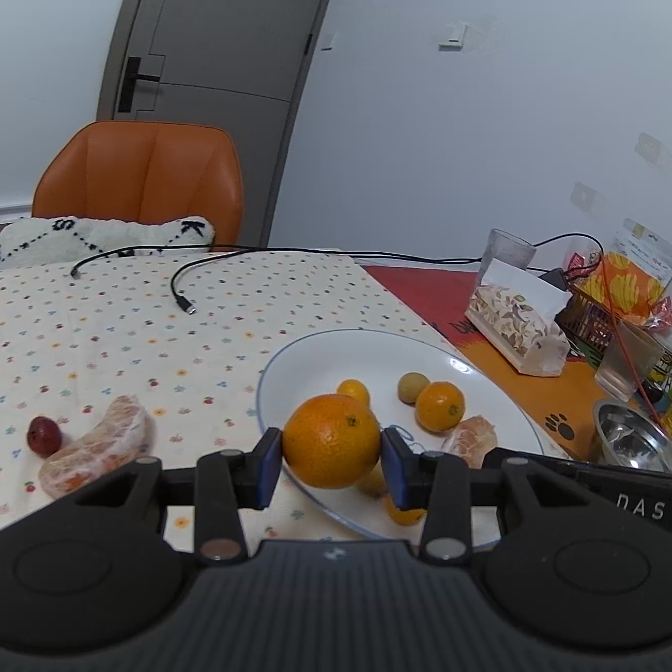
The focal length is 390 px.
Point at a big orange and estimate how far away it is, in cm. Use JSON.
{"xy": [332, 447], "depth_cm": 13.5}
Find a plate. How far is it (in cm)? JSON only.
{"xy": [369, 344], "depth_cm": 32.4}
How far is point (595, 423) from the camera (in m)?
0.280
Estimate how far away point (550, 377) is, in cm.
44.5
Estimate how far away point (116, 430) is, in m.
0.197
